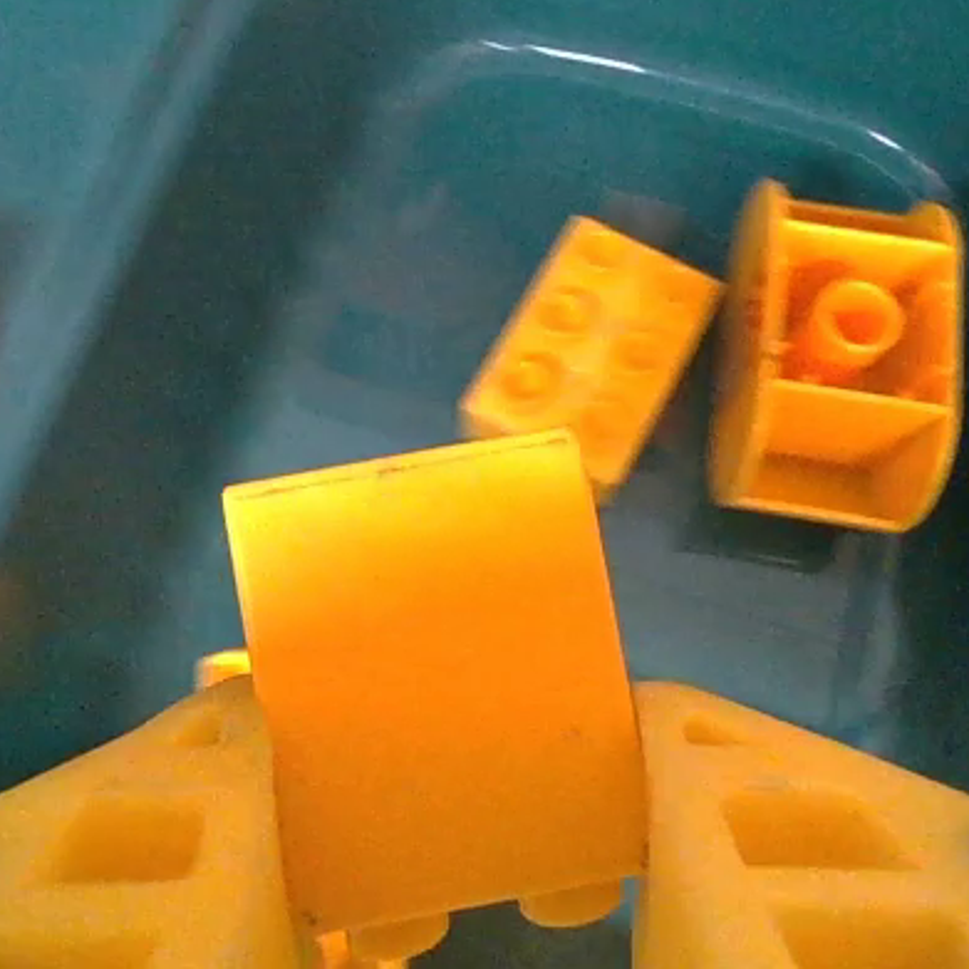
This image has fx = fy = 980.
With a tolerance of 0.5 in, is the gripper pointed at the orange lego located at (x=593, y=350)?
no
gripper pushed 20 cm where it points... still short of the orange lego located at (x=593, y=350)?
no
